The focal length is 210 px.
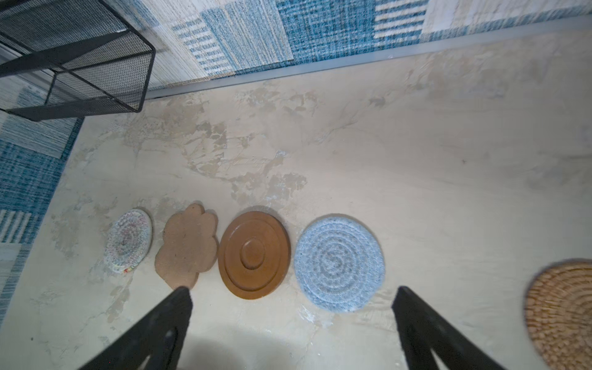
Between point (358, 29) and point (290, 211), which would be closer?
point (290, 211)

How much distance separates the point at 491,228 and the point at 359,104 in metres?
0.213

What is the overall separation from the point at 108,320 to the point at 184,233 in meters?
0.191

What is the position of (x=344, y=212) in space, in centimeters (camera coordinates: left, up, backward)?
(-6.9, -3.8, -27.8)

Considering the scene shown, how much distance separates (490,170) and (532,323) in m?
0.143

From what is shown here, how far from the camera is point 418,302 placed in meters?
0.081

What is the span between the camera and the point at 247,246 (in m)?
0.301

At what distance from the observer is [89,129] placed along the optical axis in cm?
53.8

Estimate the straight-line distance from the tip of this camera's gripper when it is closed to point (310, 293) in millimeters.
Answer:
183

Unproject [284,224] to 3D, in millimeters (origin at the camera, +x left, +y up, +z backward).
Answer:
(12, -57, -299)

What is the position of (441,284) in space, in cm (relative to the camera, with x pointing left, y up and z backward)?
(-16.0, -10.3, -22.3)

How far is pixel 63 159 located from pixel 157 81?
368mm

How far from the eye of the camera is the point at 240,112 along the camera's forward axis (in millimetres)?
386

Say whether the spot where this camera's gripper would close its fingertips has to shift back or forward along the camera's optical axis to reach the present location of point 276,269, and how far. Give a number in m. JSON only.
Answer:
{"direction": "forward", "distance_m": 0.180}

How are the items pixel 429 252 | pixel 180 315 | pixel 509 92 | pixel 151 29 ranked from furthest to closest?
pixel 151 29, pixel 509 92, pixel 429 252, pixel 180 315

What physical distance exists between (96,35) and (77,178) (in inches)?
12.02

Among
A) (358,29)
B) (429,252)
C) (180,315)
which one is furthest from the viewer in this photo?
(358,29)

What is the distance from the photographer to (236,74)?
0.441 metres

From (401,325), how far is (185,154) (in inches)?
16.27

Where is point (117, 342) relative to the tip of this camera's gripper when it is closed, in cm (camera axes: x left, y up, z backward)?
(5.3, 0.4, 3.0)

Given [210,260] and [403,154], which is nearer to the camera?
[403,154]

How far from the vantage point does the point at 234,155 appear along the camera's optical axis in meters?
0.361

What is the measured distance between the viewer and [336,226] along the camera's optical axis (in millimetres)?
270

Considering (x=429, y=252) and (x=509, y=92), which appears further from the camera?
(x=509, y=92)

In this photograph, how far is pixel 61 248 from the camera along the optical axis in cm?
43.7

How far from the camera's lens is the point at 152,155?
429 mm

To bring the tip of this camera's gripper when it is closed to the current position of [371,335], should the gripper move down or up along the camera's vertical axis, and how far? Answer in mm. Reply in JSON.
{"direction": "down", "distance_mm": 108}
